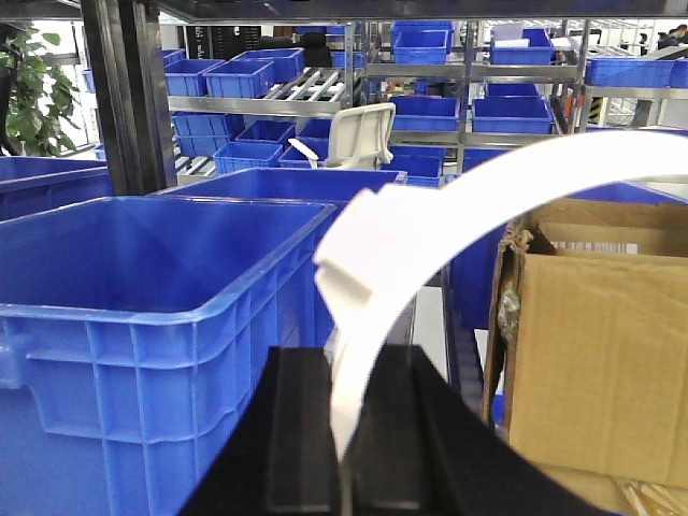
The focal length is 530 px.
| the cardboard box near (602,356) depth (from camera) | 14.6 inches |
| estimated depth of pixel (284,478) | 2.9 inches |
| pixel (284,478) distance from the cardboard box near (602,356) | 13.9 inches |
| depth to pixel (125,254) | 27.6 inches |
